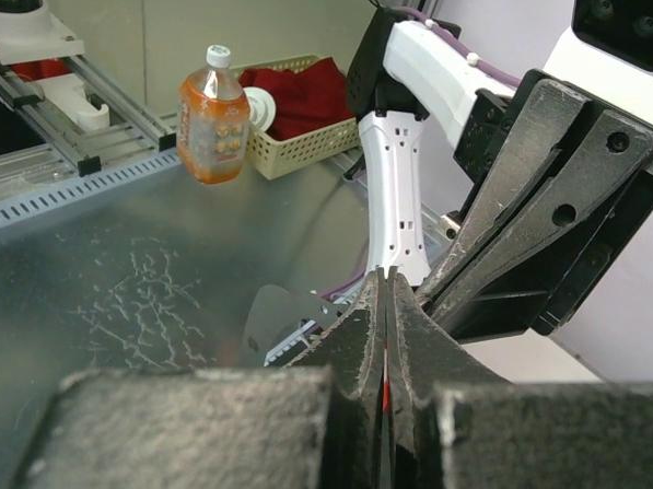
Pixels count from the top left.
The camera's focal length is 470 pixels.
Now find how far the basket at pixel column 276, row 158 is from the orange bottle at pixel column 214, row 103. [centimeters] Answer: 13.7cm
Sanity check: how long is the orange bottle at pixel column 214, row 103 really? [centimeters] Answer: 19.6cm
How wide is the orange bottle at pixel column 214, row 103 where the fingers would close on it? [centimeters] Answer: 9.6cm
